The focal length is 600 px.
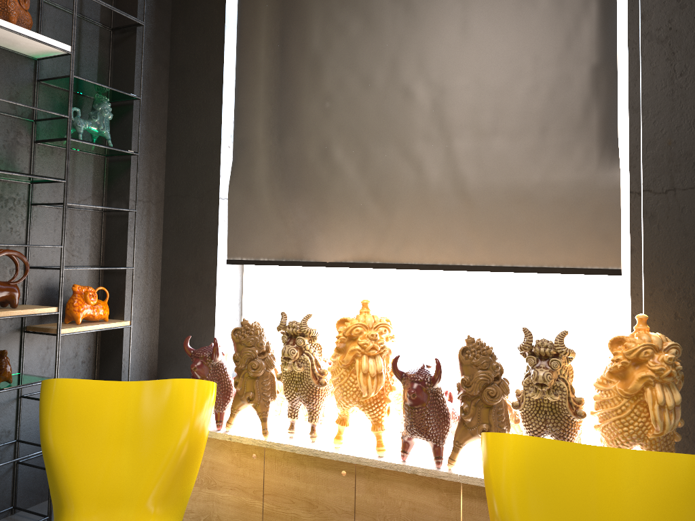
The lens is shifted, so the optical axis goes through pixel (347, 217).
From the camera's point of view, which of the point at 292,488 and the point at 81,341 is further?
the point at 81,341

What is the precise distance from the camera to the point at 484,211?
2993 mm

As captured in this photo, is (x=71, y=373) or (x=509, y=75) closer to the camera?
(x=509, y=75)

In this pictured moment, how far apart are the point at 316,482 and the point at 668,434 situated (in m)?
1.41

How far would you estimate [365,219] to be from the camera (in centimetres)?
325

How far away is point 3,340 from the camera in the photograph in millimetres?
3060

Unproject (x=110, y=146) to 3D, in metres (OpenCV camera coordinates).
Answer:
(-1.36, -0.41, 3.46)

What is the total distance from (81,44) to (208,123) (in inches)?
33.2

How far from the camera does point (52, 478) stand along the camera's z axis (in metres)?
2.14

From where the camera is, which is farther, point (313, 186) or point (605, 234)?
point (313, 186)

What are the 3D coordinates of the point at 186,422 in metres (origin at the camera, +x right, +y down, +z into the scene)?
(-0.59, 0.76, 2.21)

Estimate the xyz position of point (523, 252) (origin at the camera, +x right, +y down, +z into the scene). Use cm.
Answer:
(85, 17, 291)

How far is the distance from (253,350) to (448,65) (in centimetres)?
174

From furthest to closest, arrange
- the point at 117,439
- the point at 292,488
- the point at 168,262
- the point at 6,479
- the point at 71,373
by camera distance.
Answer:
the point at 168,262 → the point at 71,373 → the point at 6,479 → the point at 292,488 → the point at 117,439

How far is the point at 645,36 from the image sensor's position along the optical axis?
2.54 m

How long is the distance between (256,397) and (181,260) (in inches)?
52.7

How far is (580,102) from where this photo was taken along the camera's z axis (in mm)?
2847

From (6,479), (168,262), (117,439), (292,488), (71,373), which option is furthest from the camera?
(168,262)

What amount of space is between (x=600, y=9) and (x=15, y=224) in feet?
10.2

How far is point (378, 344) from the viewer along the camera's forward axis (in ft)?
8.06

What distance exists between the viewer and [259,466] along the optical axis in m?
2.74

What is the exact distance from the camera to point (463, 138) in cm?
307

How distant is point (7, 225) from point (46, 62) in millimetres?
928
